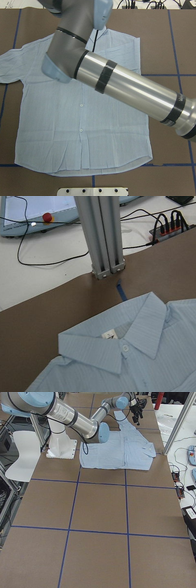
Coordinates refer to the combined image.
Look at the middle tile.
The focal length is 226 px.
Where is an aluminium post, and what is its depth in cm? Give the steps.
Location: (100, 227)
Opposite edges: (82, 228), (119, 219)
Apparent size = √((119 - 82)² + (228 - 219)²) = 38 px
Real size ≈ 6.2 cm
Depth = focal length · real size / apparent size = 226 · 6.2 / 38 = 36.9 cm
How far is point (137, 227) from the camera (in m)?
0.675
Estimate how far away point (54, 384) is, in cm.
40.6
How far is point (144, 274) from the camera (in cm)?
47.7
